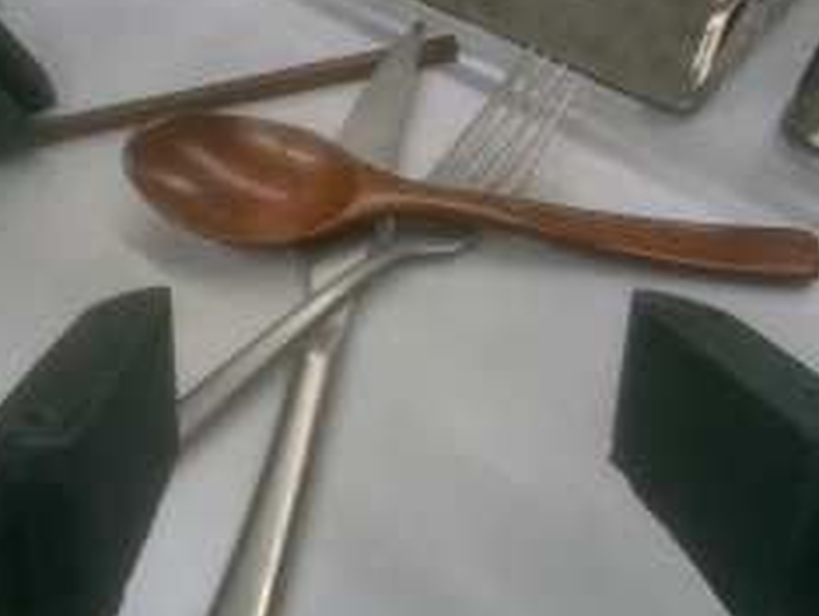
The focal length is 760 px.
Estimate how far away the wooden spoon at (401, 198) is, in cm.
20.0
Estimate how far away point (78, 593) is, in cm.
6.9
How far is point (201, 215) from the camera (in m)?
0.20
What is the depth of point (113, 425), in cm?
7.6
